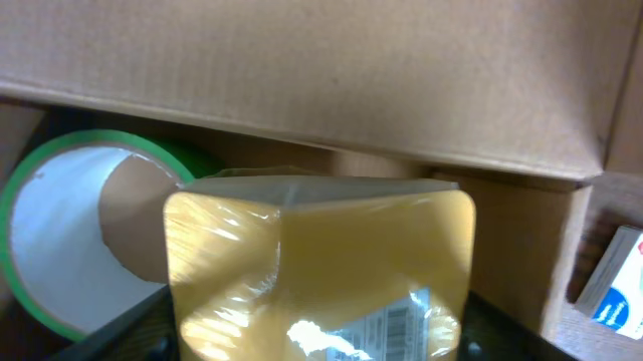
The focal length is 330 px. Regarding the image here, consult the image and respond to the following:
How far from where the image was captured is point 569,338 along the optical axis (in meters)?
0.18

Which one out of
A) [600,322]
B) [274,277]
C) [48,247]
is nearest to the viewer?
[274,277]

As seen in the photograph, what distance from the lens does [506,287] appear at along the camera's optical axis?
104 mm

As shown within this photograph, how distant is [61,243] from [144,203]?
41mm

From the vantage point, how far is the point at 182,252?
0.236ft

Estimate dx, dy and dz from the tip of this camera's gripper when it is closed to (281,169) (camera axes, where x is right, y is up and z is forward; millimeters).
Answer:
(-19, 40, 79)

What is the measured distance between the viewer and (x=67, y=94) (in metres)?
0.08

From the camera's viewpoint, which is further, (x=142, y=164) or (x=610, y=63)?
(x=142, y=164)

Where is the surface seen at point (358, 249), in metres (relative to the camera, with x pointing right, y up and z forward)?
(0.008, -0.015, 0.068)

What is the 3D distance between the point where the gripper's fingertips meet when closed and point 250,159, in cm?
9.6

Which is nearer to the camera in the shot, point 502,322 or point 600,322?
point 502,322

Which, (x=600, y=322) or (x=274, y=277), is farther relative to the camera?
(x=600, y=322)

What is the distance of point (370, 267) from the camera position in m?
0.07

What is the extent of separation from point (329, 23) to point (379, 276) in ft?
0.19

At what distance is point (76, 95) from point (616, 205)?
24.2 centimetres

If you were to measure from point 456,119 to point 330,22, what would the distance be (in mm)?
37

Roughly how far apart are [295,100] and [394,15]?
0.03 meters

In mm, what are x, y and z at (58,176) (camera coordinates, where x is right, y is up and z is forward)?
(-109, 1, 135)

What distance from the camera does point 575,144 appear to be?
0.250 ft

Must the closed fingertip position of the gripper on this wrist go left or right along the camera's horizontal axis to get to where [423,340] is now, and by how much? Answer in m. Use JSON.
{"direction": "right", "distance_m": 0.024}

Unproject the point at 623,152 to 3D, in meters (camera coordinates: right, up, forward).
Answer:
(0.071, 0.006, 0.075)

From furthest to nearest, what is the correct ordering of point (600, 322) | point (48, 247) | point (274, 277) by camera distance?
point (600, 322) → point (48, 247) → point (274, 277)

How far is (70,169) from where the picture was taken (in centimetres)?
13.8

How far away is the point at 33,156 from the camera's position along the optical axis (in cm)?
12.4

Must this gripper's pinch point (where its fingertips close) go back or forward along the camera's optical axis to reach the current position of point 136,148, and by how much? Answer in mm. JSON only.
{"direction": "forward", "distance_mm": 30}

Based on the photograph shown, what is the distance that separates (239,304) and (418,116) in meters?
0.06

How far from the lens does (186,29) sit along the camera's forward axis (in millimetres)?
73
